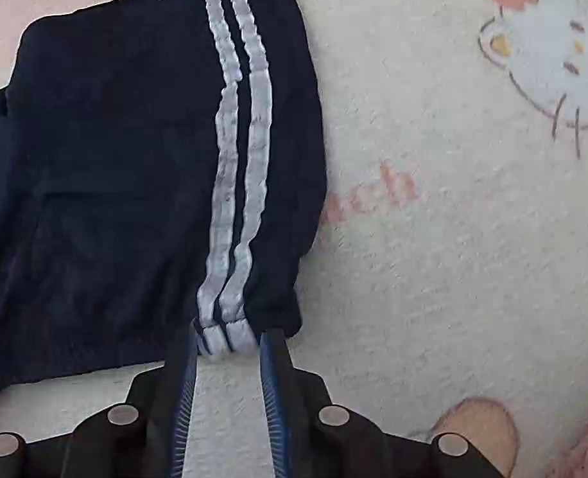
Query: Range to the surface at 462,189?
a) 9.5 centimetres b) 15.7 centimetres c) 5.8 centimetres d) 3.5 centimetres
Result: b
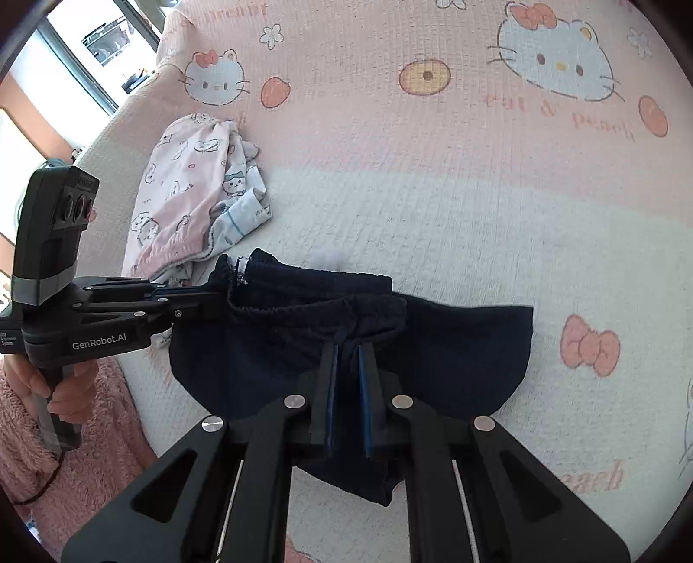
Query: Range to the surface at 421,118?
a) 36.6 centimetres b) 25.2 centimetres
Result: b
